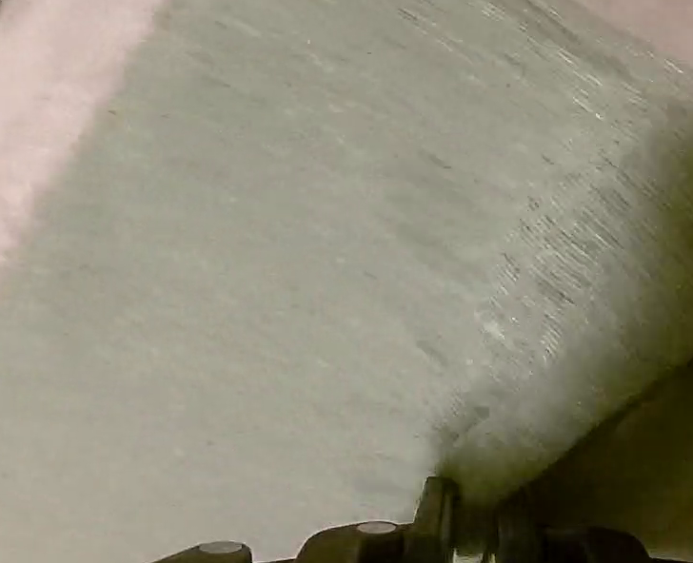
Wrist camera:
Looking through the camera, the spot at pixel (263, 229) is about 215 mm away.
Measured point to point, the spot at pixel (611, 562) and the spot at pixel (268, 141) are 169 mm apart.
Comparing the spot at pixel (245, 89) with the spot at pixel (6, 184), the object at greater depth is the spot at pixel (6, 184).
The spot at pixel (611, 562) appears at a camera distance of 81 mm.
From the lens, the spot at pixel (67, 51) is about 306 mm away.
